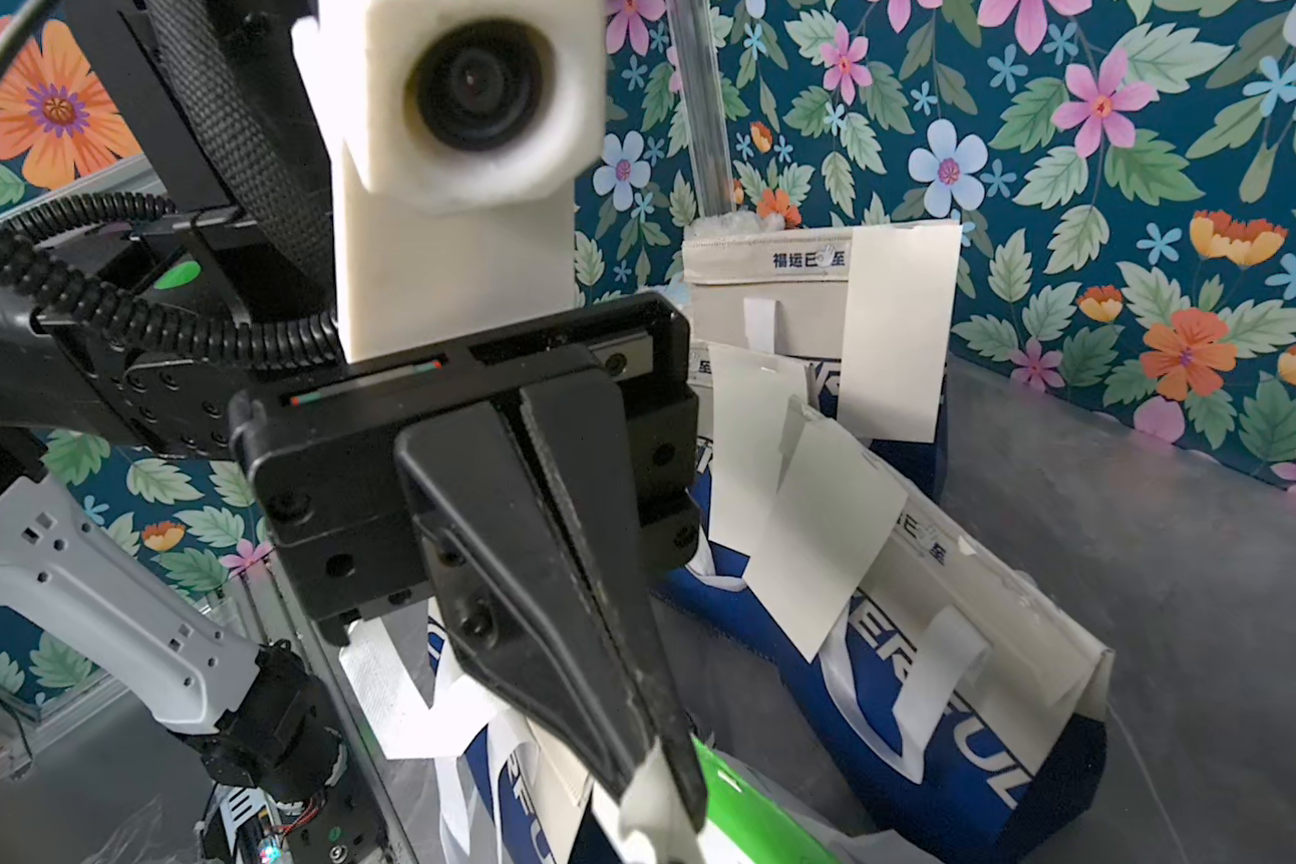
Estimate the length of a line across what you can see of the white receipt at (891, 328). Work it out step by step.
Physical size ≈ 7.0 cm
Edge pixels: (843, 324), (948, 334)
Size in the image = √((948 − 843)² + (334 − 324)²) = 105 px
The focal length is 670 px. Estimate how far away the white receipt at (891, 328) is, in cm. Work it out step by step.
Distance from the camera = focal length × physical size / size in the image = 670 × 7.0 / 105 = 44.7 cm
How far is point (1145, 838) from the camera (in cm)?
43.4
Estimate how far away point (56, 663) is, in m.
0.766
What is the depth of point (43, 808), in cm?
67.9
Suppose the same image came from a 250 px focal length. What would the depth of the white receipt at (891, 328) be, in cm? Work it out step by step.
Distance from the camera = focal length × physical size / size in the image = 250 × 7.0 / 105 = 16.7 cm
